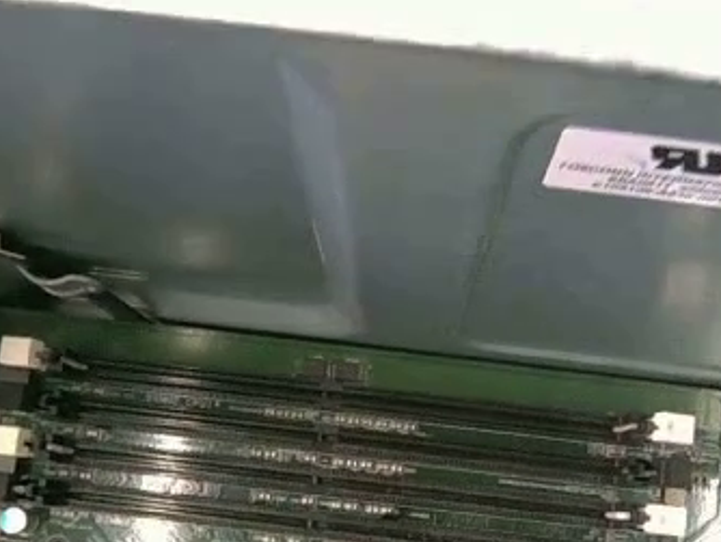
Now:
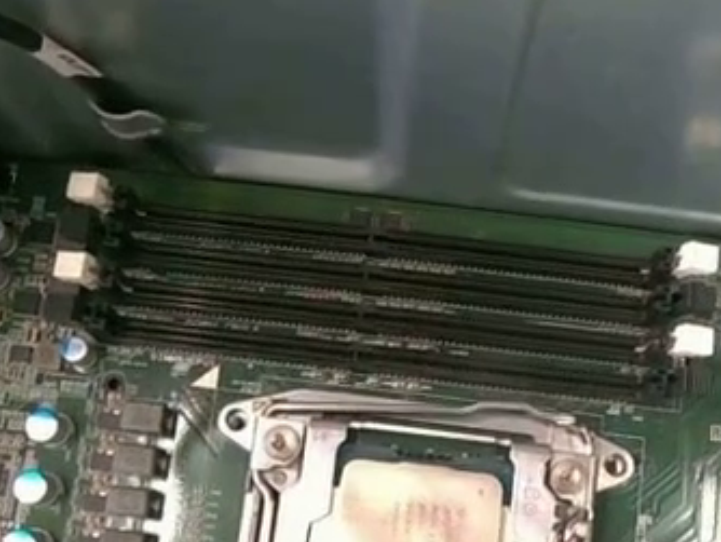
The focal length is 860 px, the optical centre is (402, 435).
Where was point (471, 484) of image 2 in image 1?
out of view
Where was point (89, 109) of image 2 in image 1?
[18, 272]
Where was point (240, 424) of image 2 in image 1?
out of view
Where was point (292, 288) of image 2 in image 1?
[242, 447]
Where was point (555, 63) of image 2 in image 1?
[511, 276]
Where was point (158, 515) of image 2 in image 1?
out of view
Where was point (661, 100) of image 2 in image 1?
[629, 302]
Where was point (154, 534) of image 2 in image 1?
out of view
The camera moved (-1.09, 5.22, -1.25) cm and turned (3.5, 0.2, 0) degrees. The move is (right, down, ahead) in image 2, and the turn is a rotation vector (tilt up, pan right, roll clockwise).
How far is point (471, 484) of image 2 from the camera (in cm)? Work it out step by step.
Same point in image 1: out of view, so can't triangulate
Depth by eye: about 20.2 cm
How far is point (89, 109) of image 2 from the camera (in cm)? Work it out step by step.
Same point in image 1: (18, 272)
Lens distortion: small
With the camera's turn undone = (18, 272) rotated by (-3.5, -0.2, 0) degrees = (18, 326)
Disparity in y = 326 - 109 = 217 px
Pixels from centre = 326 - 435 = -109 px
Depth = (focal length * move down - pixels from centre * move ahead) / disparity = (860 * 5.22 - (-109) * (-1.25)) / 217 = (4489.2 - 136.25) / 217 = 4352.95 / 217 = 20.1 cm
